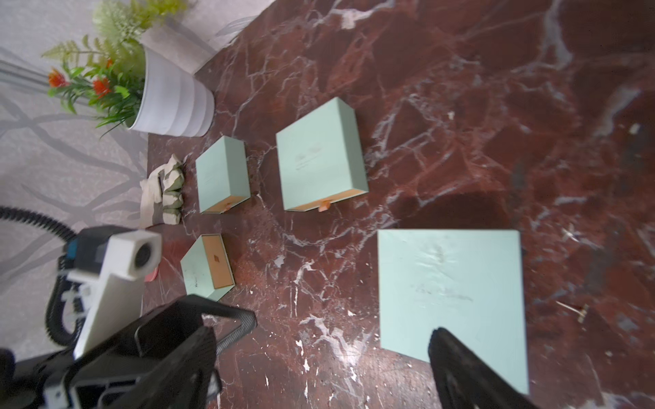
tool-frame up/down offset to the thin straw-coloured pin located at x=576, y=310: down 37mm
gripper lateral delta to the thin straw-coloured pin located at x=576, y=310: right 168mm
